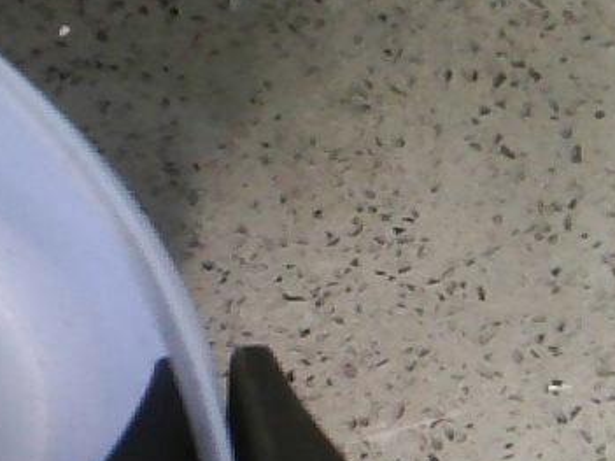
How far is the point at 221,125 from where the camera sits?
0.584ft

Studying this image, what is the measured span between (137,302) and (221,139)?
0.191 feet

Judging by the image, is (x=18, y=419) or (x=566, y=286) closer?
(x=18, y=419)

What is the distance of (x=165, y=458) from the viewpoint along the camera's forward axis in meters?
0.09

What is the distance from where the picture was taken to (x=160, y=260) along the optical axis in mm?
121

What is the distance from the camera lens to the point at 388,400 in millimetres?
180

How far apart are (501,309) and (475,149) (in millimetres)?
32

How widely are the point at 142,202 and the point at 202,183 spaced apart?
13 mm

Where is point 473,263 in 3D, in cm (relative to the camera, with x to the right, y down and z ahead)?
(3.3, 0.7, 17.8)

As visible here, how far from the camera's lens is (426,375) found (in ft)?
0.59

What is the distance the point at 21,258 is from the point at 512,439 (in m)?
0.10

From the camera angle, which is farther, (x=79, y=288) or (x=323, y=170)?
(x=323, y=170)

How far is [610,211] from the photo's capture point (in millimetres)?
177

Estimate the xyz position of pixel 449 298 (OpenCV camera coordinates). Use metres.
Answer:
(0.028, 0.014, 0.179)

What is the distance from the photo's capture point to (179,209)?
179 millimetres

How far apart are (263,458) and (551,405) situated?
10.7 centimetres

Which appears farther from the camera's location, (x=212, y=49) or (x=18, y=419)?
(x=212, y=49)

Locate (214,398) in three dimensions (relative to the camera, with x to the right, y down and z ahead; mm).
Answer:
(-11, 20, 103)

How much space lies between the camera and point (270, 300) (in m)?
0.18

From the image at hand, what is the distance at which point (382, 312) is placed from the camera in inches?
7.06
